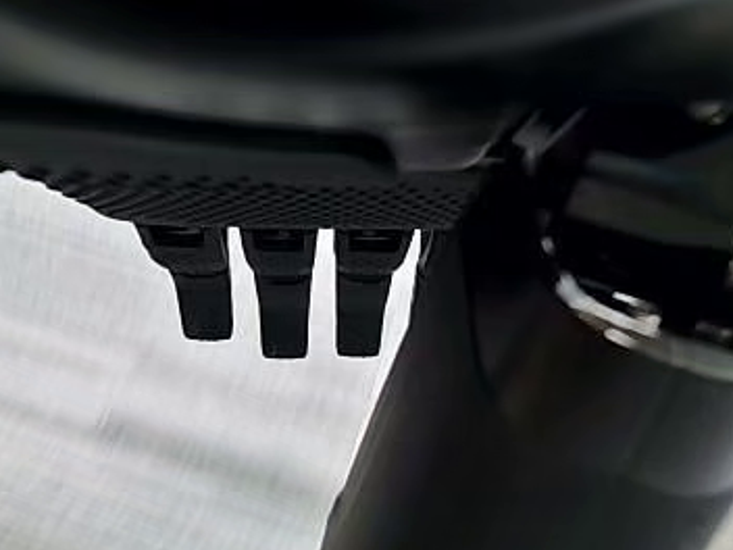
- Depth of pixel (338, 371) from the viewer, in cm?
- Maybe 67.2 centimeters.
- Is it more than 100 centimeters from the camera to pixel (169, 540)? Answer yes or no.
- no
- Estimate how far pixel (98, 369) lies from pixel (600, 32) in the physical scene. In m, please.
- 0.670 meters
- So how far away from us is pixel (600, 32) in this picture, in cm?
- 5.2 centimeters or so.
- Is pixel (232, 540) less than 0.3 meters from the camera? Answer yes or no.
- no
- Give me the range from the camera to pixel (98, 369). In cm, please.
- The depth is 63.9 centimeters.
